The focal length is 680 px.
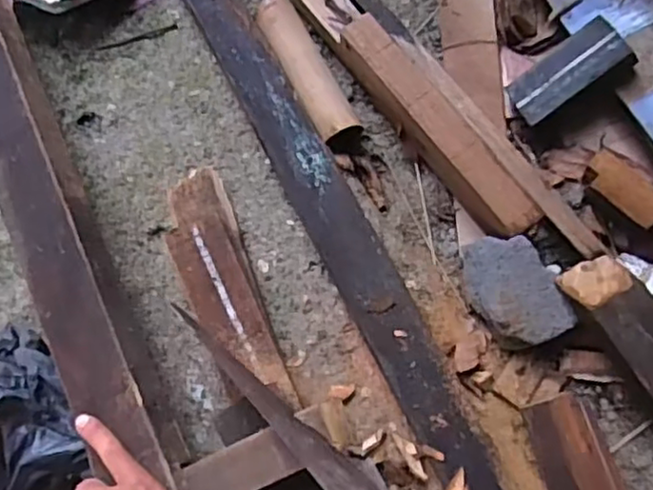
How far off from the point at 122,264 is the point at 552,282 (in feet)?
1.456

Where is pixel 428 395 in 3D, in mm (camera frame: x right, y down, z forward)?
(96, 142, 645)

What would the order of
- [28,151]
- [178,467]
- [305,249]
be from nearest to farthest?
[178,467], [28,151], [305,249]

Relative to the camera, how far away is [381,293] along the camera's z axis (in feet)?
2.188

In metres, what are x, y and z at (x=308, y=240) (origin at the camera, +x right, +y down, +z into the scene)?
(-0.019, -0.005, 0.729)

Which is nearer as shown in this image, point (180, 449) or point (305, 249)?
point (180, 449)

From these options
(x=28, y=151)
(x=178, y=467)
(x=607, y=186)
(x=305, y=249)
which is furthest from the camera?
(x=305, y=249)

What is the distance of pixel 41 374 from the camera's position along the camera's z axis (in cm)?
59.4

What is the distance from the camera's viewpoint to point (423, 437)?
0.650m

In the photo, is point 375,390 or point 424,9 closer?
point 375,390

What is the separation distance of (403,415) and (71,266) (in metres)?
0.347

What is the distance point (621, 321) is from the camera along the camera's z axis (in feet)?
2.012

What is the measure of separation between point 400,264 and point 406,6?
30.6cm

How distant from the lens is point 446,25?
77.0cm

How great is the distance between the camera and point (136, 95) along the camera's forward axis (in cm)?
77.6

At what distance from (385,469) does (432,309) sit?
0.544 ft

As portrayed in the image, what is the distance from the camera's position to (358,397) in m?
0.693

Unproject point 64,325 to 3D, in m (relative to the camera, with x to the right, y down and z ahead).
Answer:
(-0.219, 0.067, 0.562)

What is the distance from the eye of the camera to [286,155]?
0.708 metres

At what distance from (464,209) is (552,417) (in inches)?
8.88

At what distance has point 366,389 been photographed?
694mm

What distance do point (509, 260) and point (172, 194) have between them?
0.346 meters

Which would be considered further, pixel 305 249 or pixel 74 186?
pixel 305 249
